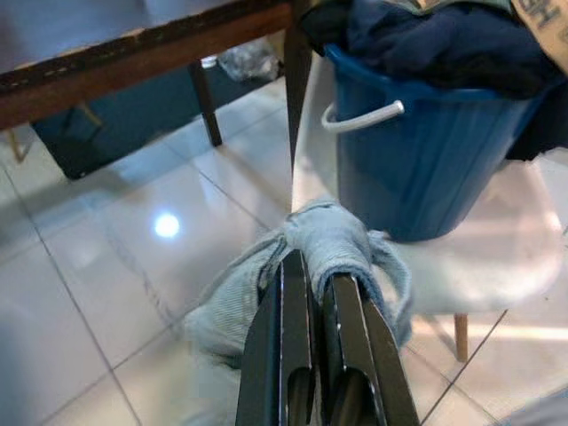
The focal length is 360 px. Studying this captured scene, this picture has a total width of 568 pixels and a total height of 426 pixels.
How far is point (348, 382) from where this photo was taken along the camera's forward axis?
68 mm

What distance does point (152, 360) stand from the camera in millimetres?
933

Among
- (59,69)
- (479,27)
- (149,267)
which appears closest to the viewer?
(479,27)

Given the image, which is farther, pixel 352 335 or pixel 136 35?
pixel 136 35

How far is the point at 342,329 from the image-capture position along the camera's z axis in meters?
0.073

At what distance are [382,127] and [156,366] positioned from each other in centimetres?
83.0

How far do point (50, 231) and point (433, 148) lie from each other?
127.8 cm

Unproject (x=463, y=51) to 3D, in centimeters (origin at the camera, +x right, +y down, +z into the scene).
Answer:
(17.0, -15.2, 34.2)

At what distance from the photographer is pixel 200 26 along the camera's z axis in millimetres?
537

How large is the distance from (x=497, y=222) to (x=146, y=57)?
618mm

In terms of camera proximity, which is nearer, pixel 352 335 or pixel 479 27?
pixel 352 335

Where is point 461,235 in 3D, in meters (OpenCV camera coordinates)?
(0.295, 0.042, 0.600)

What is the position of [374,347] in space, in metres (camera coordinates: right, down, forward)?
(0.018, 0.027, 0.072)

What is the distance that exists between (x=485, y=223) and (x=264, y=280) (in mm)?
600

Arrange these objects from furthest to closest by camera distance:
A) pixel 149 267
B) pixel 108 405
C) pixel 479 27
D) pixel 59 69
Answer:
pixel 149 267
pixel 108 405
pixel 59 69
pixel 479 27

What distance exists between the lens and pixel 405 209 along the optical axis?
1.735 feet

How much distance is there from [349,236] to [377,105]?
0.349m

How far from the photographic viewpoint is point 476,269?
1.888 ft

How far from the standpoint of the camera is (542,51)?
0.328m

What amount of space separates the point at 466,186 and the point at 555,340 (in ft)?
2.387

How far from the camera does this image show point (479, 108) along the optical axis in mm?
378

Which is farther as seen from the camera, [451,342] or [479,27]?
[451,342]

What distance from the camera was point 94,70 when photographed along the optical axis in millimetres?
500
